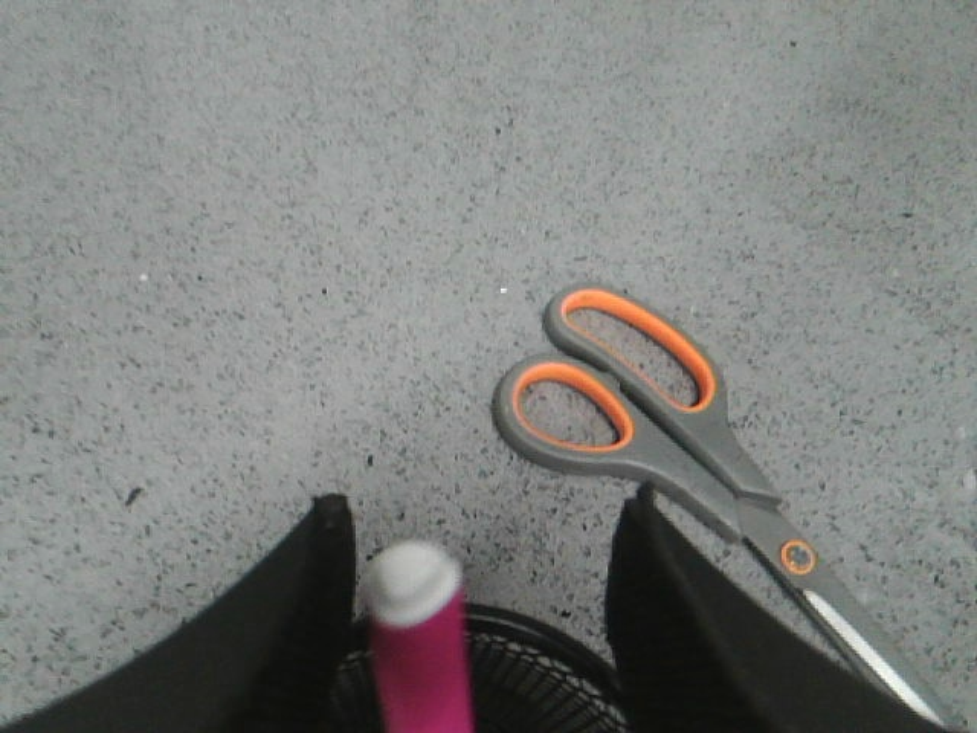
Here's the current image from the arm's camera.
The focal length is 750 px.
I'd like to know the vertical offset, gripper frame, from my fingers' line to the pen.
0.6 inches down.
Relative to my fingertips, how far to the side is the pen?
0.4 inches left.
